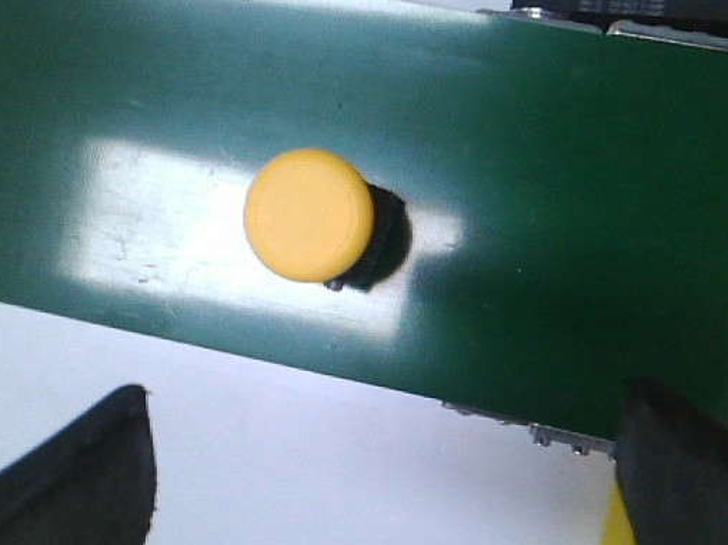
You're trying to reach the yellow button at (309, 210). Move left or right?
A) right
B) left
B) left
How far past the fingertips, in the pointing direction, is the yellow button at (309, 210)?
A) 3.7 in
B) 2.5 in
A) 3.7 in
